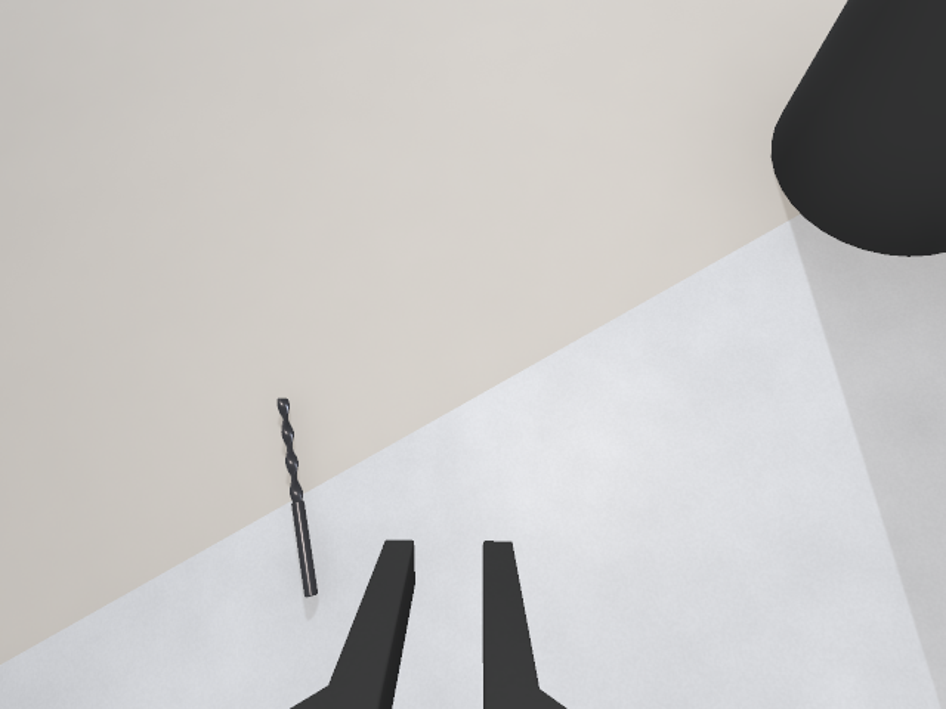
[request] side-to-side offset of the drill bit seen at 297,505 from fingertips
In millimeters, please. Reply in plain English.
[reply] Laterally, the drill bit seen at 297,505 lies away from the gripper tips by 47 mm left.
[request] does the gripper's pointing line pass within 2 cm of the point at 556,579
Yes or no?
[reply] no
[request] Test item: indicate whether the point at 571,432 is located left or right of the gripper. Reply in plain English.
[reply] With the gripper as reference, the point at 571,432 sits to the right.
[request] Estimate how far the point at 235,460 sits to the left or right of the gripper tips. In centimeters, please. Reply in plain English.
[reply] Taken left-right from the claw, the point at 235,460 is located 7.0 cm left.
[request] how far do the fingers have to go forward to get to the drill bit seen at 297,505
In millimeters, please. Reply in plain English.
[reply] Along the gripper's pointing direction, the drill bit seen at 297,505 lies ahead of the fingertips by 36 mm.
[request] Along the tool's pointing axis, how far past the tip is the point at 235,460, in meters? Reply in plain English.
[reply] To be level with the point at 235,460, the gripper must still advance 0.049 m.
